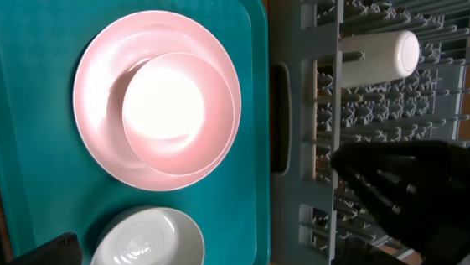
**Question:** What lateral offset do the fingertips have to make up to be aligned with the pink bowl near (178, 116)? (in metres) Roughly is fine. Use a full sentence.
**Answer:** Lining my fingers up with the pink bowl near (178, 116) takes a sideways move of 0.04 metres to the left.

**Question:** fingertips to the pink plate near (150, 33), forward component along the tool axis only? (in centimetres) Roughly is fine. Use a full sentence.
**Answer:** Looking down the gripper's axis, the fingertips are behind the pink plate near (150, 33) by 23 centimetres.

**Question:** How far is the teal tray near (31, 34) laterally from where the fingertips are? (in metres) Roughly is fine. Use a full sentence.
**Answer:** The TCP must translate sideways to align with the teal tray near (31, 34), by 0.16 metres to the left.

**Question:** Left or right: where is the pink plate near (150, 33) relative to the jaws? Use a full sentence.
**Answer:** To bring the tool in line with the pink plate near (150, 33), nudge it left.

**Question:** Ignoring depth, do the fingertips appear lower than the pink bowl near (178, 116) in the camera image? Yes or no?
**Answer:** Yes.

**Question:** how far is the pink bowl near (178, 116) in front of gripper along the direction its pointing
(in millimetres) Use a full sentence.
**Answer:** The fingertips would draw even with the pink bowl near (178, 116) after a forward move of 226 millimetres.

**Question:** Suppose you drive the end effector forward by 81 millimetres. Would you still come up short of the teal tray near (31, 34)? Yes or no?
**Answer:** Yes.

